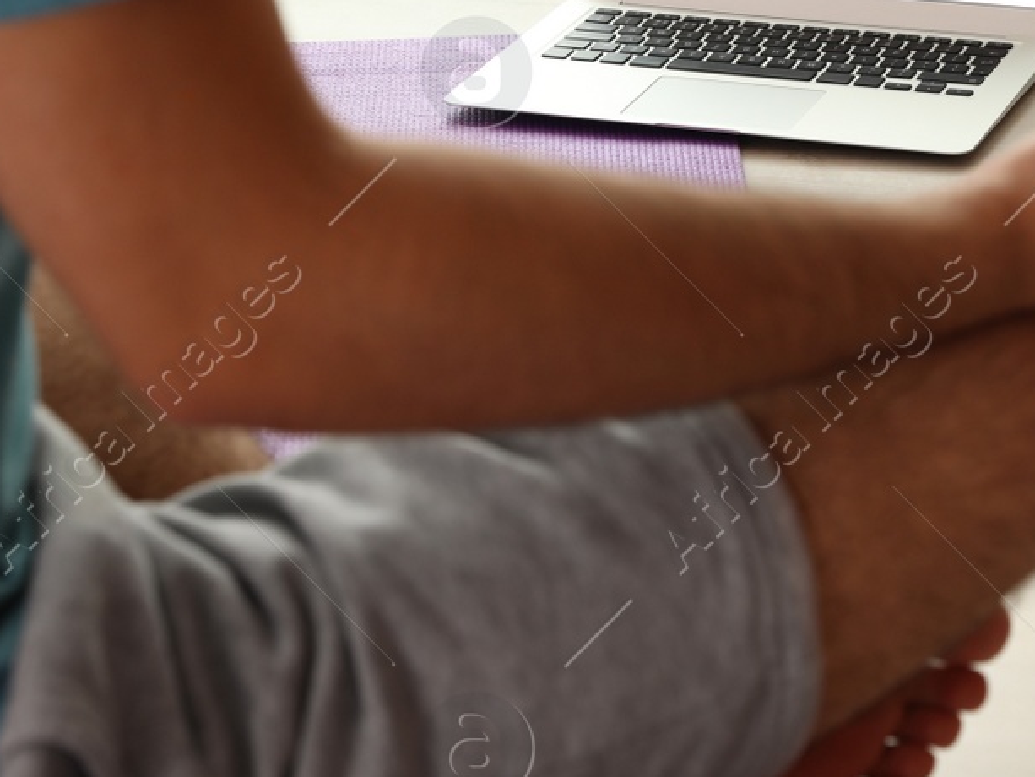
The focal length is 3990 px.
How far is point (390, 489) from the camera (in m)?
1.482
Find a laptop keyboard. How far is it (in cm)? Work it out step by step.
Position in the image: (782, 49)
Edges: (554, 43), (998, 65)
Apparent size = sqrt((998 - 554)^2 + (65 - 43)^2) = 445 px
Physical size ≈ 25.0 cm
Depth = focal length * physical size / apparent size = 3990 * 25.0 / 445 = 224.2 cm
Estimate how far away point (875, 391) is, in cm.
152.1
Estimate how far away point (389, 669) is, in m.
1.438
